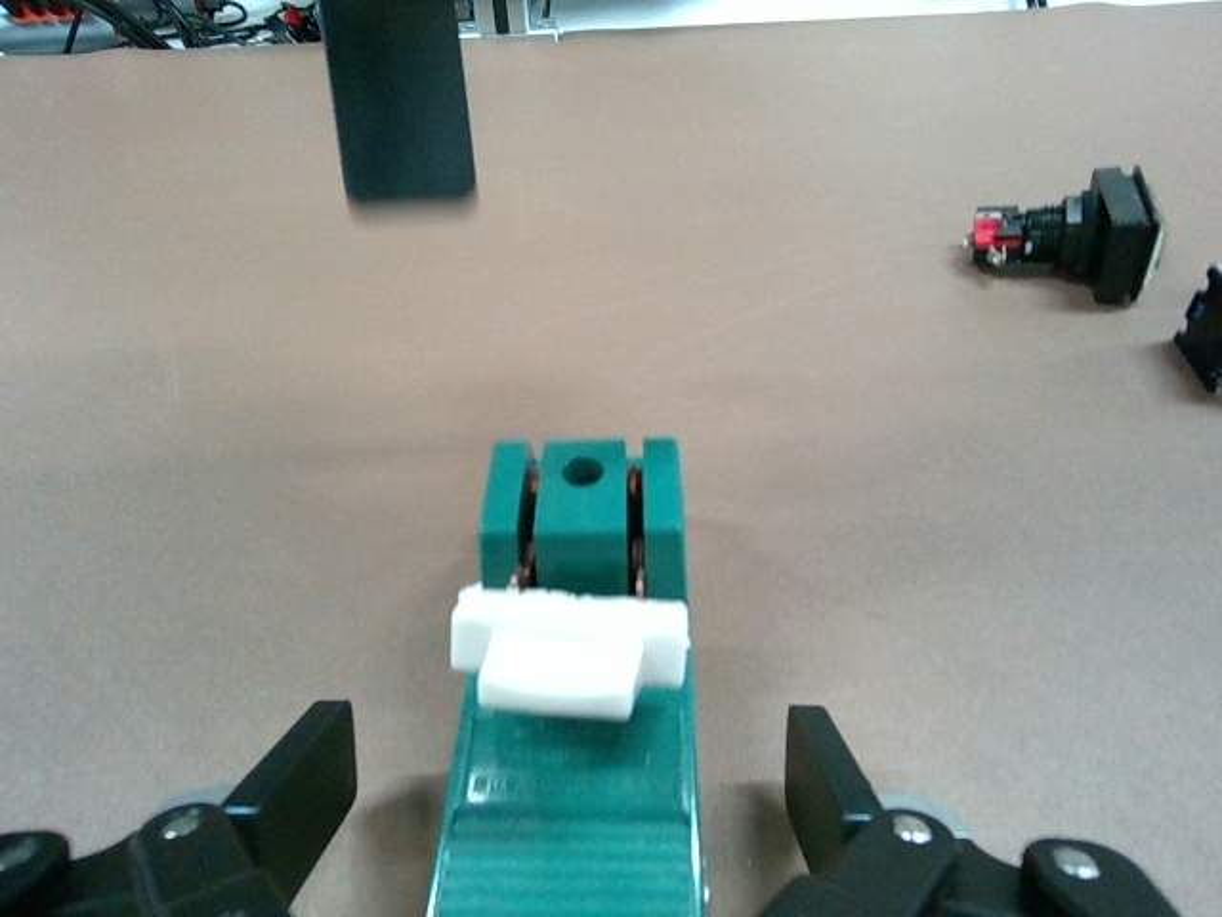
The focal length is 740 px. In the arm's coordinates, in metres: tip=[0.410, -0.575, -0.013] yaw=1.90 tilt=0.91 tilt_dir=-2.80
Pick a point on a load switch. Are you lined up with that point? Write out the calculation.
Load switch: at (575, 824)
Spot straight below the gripper: (570, 746)
Gap right in the picture ≈ 0.004 m
Gap up in the picture ≈ -0.029 m
Picture right, in the arm's axes = (cos(yaw), sin(yaw)) = (cos(1.90), sin(1.90)) = (-0.323, 0.946)
Picture up, in the arm's axes = (-sin(yaw), cos(yaw)) = (-0.946, -0.323)
Move = gap right × picture right + gap up × picture up = 0.004 × (-0.323, 0.946) + (-0.029) × (-0.946, -0.323) = (0.026, 0.013) m
New position = tip + move = (0.410, -0.575) + (0.026, 0.013) = (0.436, -0.562) m
Length of the move = √(0.026² + 0.013²) = 0.029 m
Lined up (within 0.02 m)? 0.029 ≥ 0.02, so no
